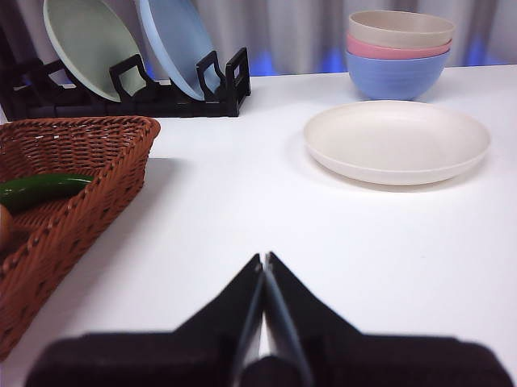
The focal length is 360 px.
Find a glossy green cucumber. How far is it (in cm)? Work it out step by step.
Position in the image: (40, 191)
Edge pixels: (42, 174), (50, 201)
Span in pixels = sqrt((50 - 42)**2 + (201 - 174)**2) = 28 px
Physical span ~ 2.6 cm
Distance from the camera = focal length * physical span / span in pixels = 360 * 2.6 / 28 = 33.4 cm
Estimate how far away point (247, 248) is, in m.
0.307
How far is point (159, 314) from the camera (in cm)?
25.6
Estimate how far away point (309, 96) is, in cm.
63.9
